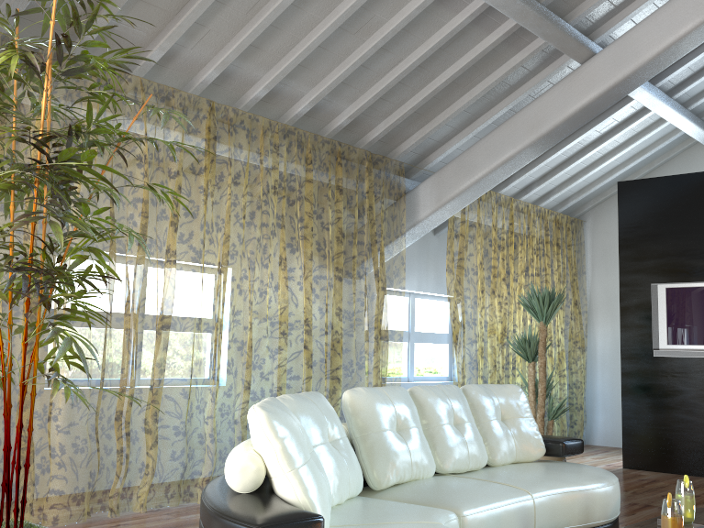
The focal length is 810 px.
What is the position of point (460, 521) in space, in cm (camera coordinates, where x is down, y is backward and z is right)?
(97, -310, 41)

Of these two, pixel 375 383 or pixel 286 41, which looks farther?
pixel 375 383

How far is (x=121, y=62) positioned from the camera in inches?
132

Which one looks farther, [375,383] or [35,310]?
[375,383]

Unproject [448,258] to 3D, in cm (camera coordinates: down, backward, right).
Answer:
(-10, -1586, 189)

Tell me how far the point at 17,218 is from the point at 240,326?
7342mm

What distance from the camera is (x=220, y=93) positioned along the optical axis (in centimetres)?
553

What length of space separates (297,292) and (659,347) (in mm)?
4954

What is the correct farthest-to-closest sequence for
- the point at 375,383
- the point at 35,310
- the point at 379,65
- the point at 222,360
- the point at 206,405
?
the point at 375,383 → the point at 222,360 → the point at 206,405 → the point at 379,65 → the point at 35,310

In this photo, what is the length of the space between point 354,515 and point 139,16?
10.4 feet

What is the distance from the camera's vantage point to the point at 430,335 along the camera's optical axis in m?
8.75

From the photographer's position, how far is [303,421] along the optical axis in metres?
3.06

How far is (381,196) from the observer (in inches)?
431

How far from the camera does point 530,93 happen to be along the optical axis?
664 cm

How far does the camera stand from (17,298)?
326cm

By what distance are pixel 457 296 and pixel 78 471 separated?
10.3 m

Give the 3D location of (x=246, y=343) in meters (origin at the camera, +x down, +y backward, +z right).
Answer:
(0.95, -9.90, -1.26)

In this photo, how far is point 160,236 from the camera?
32.5 feet

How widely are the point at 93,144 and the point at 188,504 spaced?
9.10 ft

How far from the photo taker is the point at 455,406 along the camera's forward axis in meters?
4.02

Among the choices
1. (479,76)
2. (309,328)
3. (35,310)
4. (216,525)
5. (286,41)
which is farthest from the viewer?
(309,328)

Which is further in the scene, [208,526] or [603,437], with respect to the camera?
[603,437]

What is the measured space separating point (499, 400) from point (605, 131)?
4374 mm
